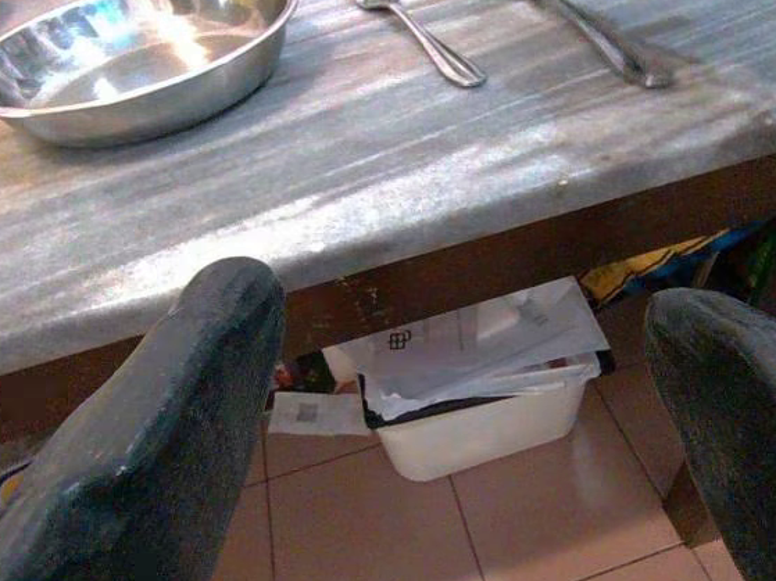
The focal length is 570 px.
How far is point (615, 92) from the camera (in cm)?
24.9
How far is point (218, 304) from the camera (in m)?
0.080
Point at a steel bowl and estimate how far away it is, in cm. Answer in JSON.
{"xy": [128, 64], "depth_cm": 31.6}
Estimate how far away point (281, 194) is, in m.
0.225
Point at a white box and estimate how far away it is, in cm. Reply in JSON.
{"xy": [428, 448], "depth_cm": 78.3}
